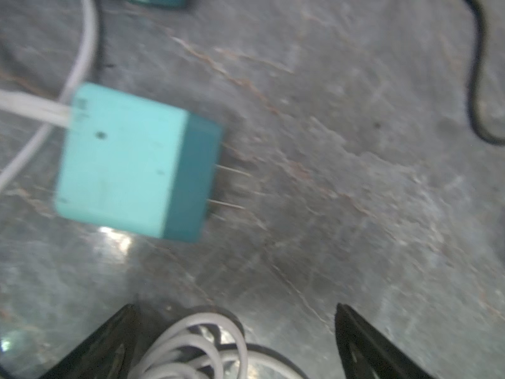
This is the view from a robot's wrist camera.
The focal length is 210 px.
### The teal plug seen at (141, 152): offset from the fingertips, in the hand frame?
Move 3 centimetres to the left, 7 centimetres up and 0 centimetres forward.

